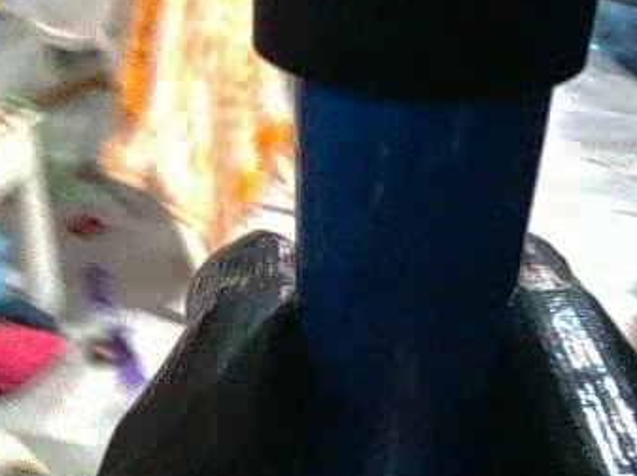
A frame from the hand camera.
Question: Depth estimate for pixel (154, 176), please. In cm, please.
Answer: ~130.7 cm

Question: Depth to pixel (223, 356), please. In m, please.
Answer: ~0.066 m

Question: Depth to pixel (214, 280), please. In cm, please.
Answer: ~8.0 cm

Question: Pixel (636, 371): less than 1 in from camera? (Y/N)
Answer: N

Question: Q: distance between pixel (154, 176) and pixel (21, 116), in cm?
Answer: ~23.6 cm

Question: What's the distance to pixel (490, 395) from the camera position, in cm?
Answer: ~7.2 cm

